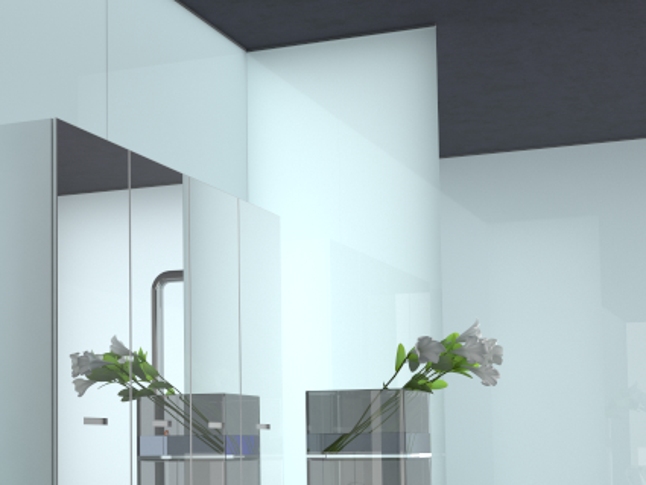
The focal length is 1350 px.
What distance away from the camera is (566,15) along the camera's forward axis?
28.2 ft

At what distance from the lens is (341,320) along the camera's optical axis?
855cm

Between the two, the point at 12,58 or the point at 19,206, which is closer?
the point at 19,206

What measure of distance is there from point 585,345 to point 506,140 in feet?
6.20

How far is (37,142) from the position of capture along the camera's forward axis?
5.70m

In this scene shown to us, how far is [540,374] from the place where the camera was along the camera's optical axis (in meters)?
11.9

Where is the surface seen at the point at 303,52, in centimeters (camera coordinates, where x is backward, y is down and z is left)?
(-888, -122, 14)

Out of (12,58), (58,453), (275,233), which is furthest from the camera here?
(275,233)

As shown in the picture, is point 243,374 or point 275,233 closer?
point 243,374

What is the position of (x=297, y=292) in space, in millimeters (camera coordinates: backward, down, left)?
(-8664, 323, 167)

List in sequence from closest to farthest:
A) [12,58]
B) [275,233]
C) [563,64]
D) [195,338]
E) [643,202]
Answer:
[12,58], [195,338], [275,233], [563,64], [643,202]

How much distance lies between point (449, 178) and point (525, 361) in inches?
70.3

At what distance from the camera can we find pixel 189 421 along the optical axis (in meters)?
6.76

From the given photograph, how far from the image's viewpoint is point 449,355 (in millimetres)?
7559

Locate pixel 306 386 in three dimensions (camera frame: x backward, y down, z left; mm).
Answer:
(-8559, 917, 106)

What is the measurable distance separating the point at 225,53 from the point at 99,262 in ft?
9.89

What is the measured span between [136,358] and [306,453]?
1.77 m

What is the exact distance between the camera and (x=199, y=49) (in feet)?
27.1

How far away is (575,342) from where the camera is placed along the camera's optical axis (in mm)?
11891

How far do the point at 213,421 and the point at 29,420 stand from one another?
1673mm

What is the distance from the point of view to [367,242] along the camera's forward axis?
8566 millimetres

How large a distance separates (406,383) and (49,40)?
2.94 metres

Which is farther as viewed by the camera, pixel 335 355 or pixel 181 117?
pixel 335 355
